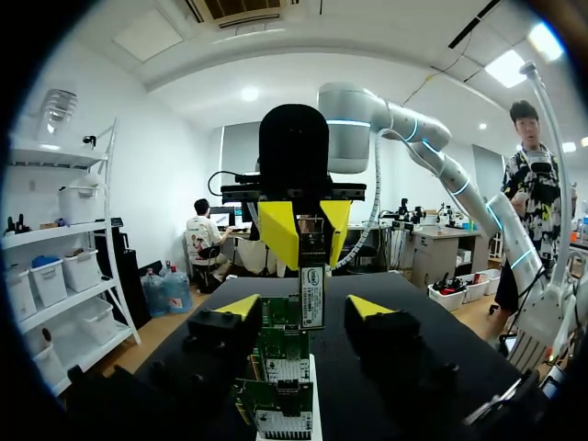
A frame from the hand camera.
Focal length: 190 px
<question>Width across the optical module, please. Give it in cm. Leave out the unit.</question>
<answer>1.3</answer>
